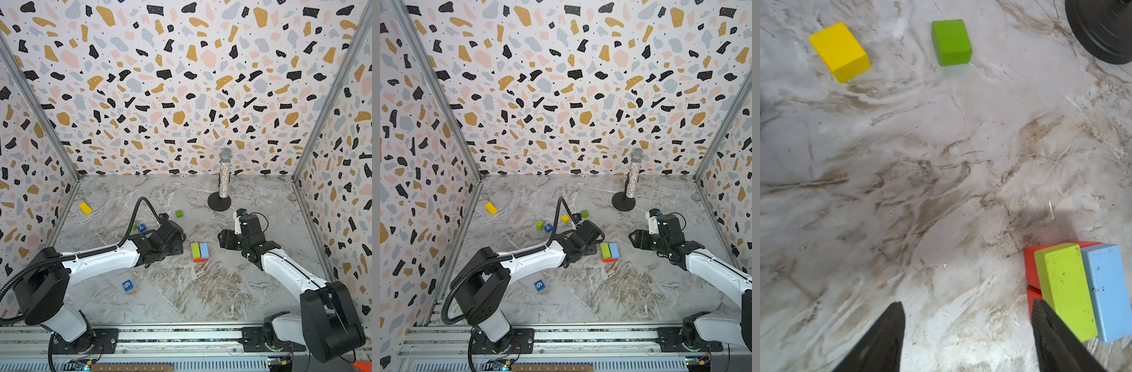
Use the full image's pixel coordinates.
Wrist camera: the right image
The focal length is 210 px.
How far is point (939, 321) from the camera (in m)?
0.166
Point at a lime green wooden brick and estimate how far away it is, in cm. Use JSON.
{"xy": [1066, 290], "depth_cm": 14.6}
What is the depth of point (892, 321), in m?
0.081
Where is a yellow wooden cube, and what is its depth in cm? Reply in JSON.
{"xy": [839, 51], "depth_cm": 16.1}
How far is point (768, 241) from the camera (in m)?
0.147
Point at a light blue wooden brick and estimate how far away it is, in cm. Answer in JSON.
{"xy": [1106, 290], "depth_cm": 15.4}
